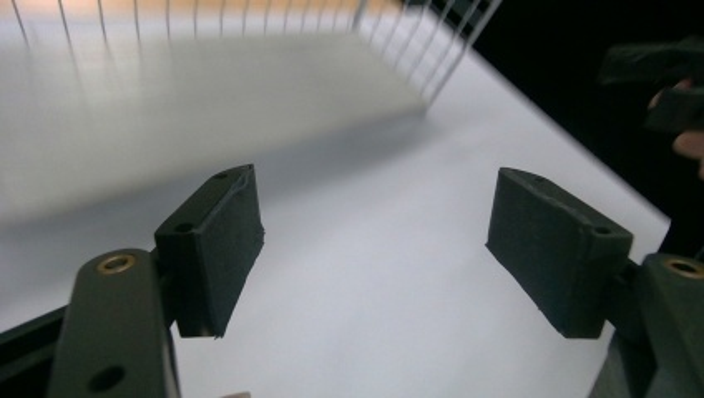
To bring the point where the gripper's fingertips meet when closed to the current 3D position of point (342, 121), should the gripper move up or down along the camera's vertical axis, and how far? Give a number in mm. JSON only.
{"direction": "up", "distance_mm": 69}

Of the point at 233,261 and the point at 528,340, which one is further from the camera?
the point at 528,340

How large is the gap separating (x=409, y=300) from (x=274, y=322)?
100 mm

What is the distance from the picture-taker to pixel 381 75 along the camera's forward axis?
417 millimetres

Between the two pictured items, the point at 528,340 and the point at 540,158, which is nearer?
the point at 528,340

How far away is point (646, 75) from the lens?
263mm

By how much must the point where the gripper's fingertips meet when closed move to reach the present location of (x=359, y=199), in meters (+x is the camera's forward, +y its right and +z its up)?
(0.199, 0.001, -0.005)

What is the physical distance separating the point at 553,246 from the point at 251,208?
77mm

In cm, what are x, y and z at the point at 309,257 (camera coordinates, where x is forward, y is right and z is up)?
(25.5, -3.0, -4.1)

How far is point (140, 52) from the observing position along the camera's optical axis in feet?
0.96

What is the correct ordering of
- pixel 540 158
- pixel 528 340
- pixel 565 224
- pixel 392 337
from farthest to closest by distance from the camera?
pixel 540 158
pixel 528 340
pixel 392 337
pixel 565 224

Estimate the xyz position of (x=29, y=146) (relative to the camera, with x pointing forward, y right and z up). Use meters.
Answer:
(0.214, -0.194, 0.032)

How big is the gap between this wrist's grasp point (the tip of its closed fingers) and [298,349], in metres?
0.15

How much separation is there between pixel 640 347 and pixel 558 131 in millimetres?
565

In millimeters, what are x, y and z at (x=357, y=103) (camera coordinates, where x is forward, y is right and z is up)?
(367, 6, 97)

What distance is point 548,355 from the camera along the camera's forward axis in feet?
0.93

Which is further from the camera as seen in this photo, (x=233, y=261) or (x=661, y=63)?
(x=661, y=63)

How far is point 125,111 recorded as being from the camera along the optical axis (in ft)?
0.83

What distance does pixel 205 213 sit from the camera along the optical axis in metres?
0.08

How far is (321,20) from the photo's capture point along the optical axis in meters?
0.44

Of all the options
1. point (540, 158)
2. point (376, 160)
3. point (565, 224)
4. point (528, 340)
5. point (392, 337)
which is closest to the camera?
point (565, 224)

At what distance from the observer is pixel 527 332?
290 millimetres

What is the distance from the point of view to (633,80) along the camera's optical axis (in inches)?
10.53

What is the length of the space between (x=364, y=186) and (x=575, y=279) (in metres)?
0.25

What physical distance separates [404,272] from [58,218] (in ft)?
0.75

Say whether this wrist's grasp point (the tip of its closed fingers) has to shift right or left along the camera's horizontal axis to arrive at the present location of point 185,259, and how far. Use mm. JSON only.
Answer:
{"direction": "left", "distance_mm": 38}

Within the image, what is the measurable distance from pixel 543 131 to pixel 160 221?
517 mm
